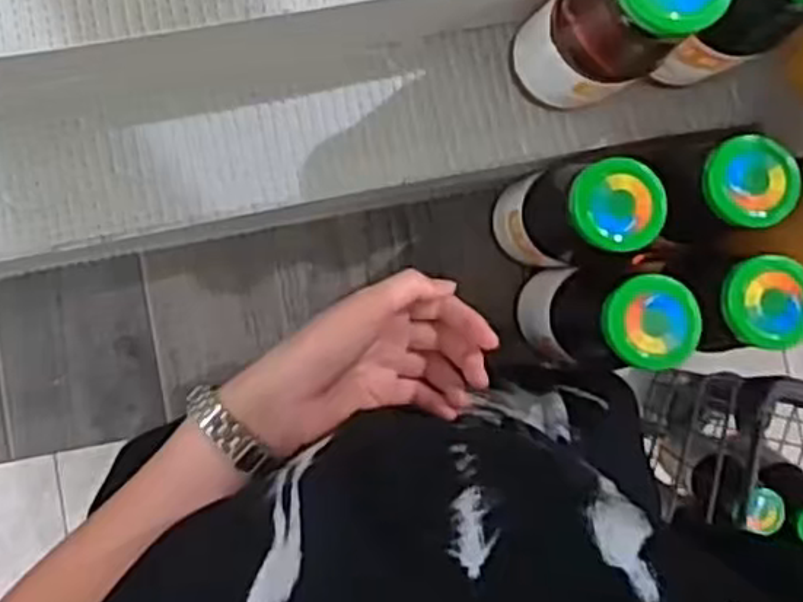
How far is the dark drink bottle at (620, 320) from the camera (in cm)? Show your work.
Opposite edges: (515, 309), (703, 327)
Actual size ~ 11.1 cm
Apparent size = sqrt((703 - 515)**2 + (327 - 309)**2) = 189 px
Focal length ~ 900 px
Depth = focal length * actual size / apparent size = 900 * 11.1 / 189 = 52.9 cm
